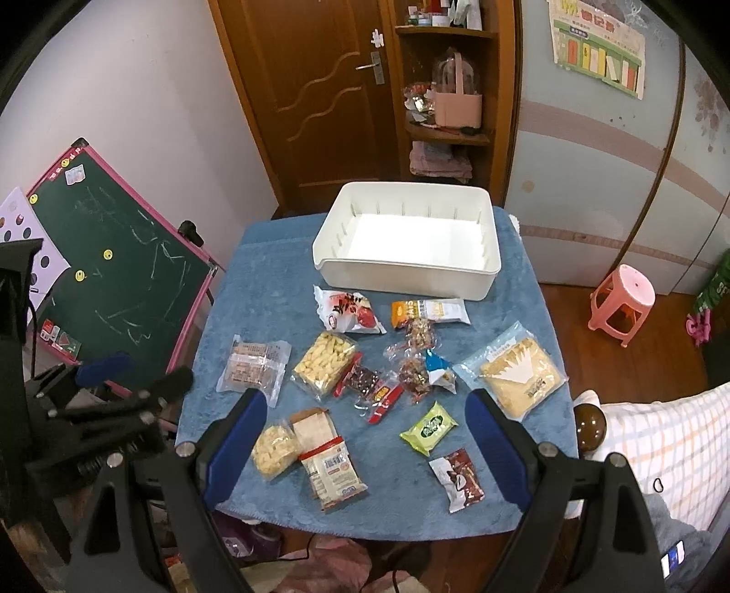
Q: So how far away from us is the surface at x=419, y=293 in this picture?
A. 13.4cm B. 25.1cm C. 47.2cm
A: C
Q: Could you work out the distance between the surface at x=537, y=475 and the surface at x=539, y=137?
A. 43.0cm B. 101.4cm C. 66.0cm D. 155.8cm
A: B
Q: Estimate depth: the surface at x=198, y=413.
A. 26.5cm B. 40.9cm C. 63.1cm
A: B
